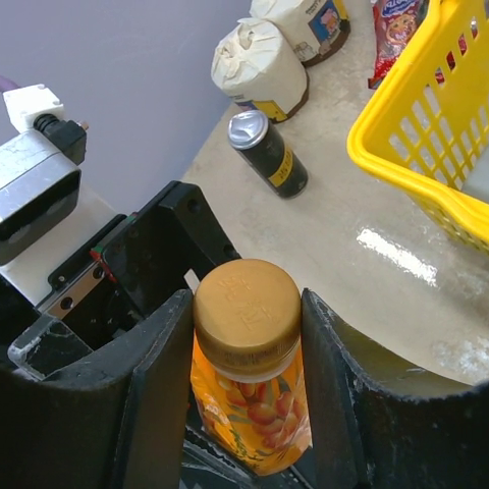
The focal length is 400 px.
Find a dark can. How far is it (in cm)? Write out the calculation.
Position in the image: (254, 137)
Edge pixels: (253, 167), (282, 139)
Span in pixels = √((282 − 253)² + (167 − 139)²) = 40 px
Physical span ≈ 5.1 cm
Depth = focal length × physical span ÷ span in pixels = 400 × 5.1 ÷ 40 = 51.0 cm
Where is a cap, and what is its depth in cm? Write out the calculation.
Position in the image: (247, 301)
Edge pixels: (247, 259), (247, 375)
Span in pixels = 375 − 259 = 116 px
Physical span ≈ 4.2 cm
Depth = focal length × physical span ÷ span in pixels = 400 × 4.2 ÷ 116 = 14.5 cm
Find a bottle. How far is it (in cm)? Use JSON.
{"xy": [247, 367], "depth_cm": 13.3}
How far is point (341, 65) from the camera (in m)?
0.619
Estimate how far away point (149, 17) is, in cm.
58.7
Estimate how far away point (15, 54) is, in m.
0.504
